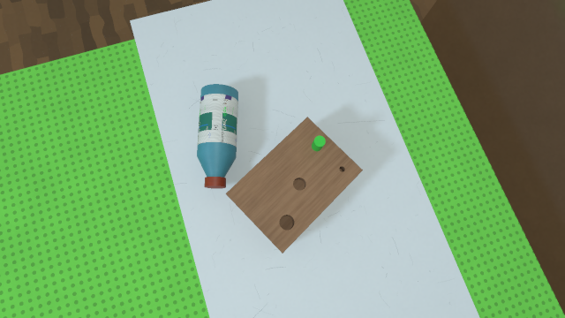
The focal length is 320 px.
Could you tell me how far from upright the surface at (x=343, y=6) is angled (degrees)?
84
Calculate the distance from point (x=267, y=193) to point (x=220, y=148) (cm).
9
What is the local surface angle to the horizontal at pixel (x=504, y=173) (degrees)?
90
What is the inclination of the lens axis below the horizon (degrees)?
77
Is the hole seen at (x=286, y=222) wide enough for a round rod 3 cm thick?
no
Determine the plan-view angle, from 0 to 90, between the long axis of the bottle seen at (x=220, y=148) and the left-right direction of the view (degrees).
90
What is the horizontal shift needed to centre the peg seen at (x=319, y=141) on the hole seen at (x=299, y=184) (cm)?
6
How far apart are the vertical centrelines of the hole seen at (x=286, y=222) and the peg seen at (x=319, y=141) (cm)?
11
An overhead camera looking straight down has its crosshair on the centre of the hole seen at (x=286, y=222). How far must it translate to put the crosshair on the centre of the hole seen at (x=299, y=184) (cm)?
5
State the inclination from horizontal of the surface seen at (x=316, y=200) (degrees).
0
